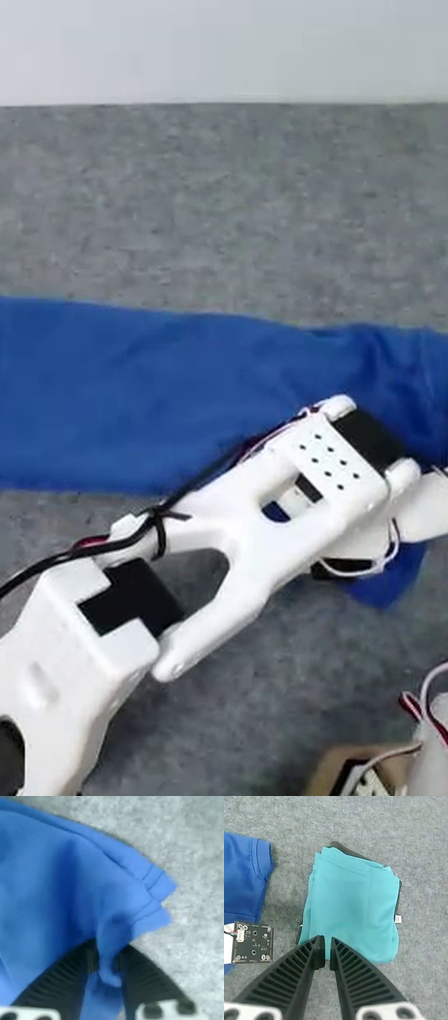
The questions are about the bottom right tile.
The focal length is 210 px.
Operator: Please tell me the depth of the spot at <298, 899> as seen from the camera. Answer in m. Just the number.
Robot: 0.340
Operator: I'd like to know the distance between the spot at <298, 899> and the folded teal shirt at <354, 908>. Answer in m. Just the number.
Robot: 0.091
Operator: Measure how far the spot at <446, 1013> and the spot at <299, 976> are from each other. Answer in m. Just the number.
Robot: 0.392
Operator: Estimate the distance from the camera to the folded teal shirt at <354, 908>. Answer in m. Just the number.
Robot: 0.327
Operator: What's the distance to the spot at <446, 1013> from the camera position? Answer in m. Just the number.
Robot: 0.382
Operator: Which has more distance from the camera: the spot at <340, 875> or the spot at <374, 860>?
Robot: spot at <374, 860>
